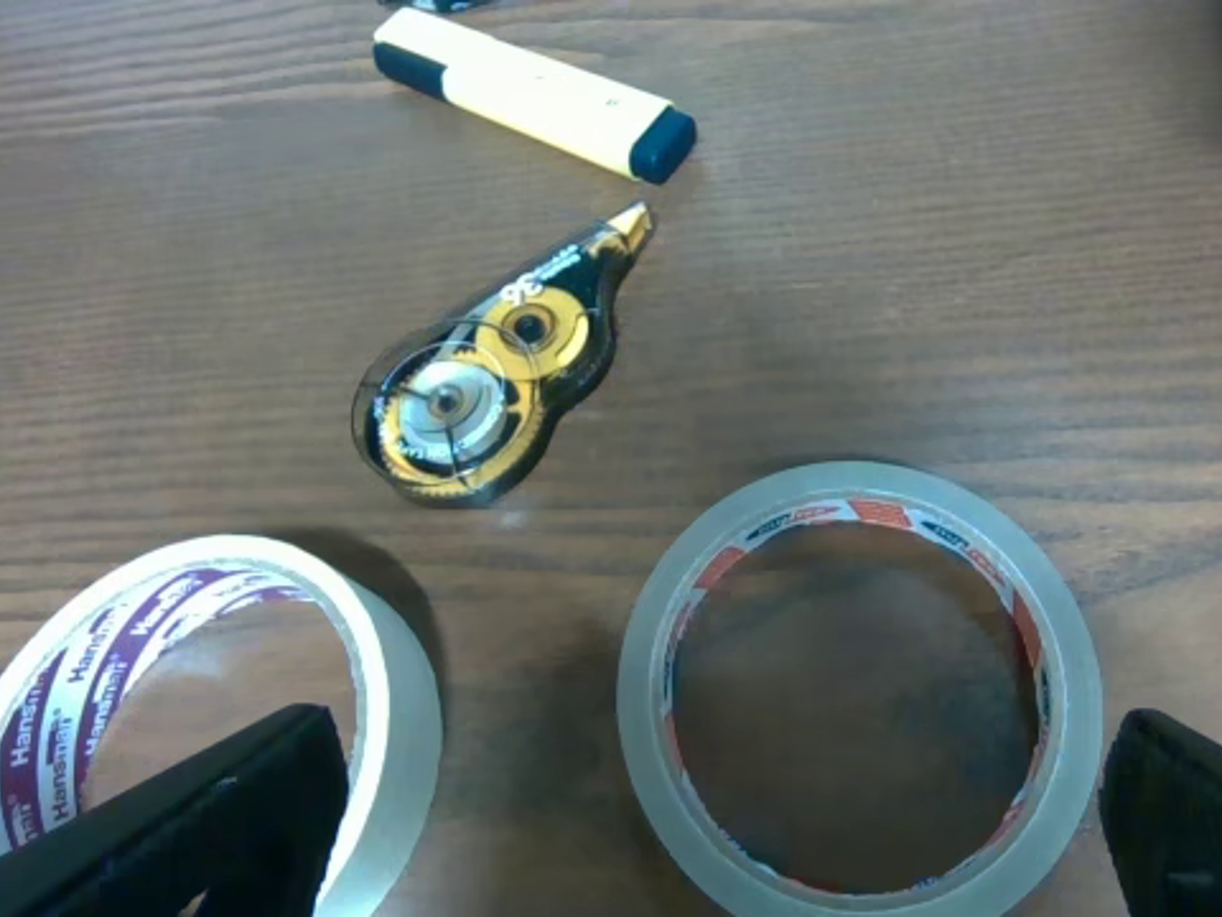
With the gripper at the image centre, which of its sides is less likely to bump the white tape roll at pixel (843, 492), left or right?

Left

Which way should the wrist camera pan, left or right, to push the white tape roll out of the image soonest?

Left

